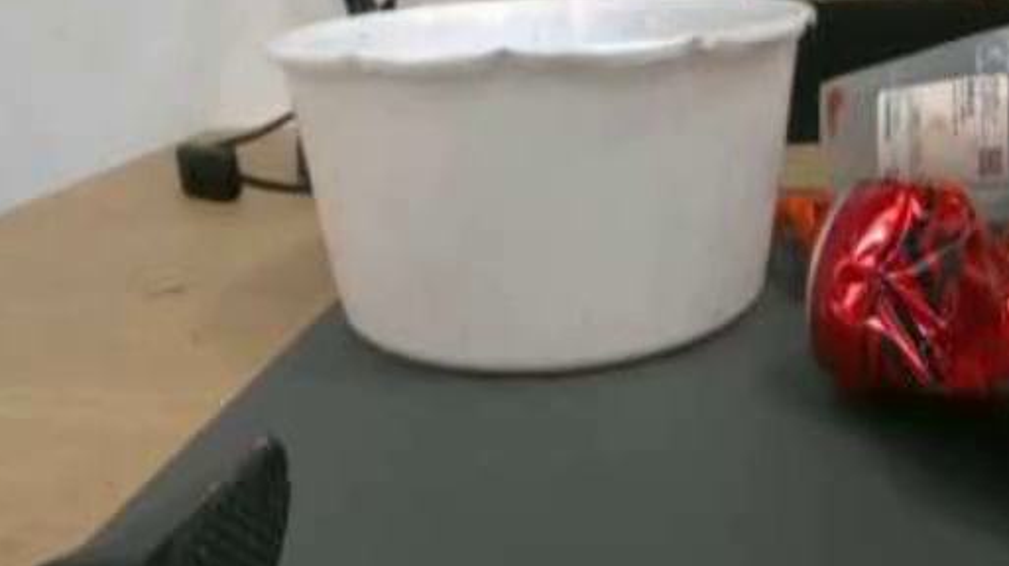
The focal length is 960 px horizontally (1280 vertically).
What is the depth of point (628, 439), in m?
0.302
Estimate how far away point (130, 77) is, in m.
0.867
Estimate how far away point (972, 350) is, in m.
0.260
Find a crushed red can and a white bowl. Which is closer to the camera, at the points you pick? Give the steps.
Crushed red can: at (923, 303), depth ≈ 28.6 cm
White bowl: at (549, 169), depth ≈ 31.8 cm
Depths: 28.6 < 31.8
Closer: crushed red can
